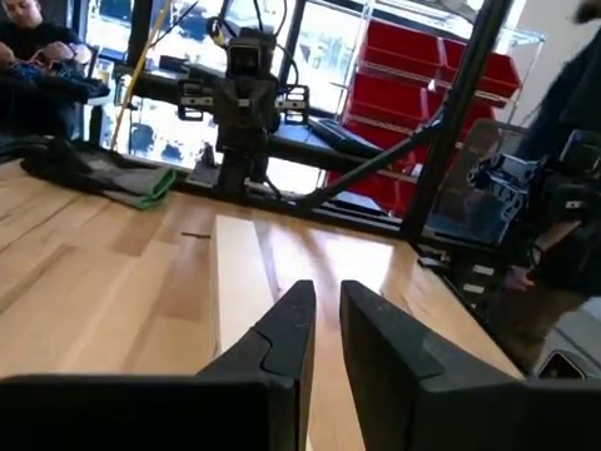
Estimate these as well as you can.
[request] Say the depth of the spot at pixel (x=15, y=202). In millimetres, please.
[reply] 536 millimetres.
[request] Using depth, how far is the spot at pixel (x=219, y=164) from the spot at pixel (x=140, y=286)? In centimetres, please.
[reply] 43.4 centimetres.
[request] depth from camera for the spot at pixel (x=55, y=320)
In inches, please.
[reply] 13.9 inches.
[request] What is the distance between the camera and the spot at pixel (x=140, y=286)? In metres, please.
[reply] 0.436 metres.
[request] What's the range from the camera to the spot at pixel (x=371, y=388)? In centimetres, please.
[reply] 8.1 centimetres.
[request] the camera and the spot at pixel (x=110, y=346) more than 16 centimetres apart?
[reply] Yes.
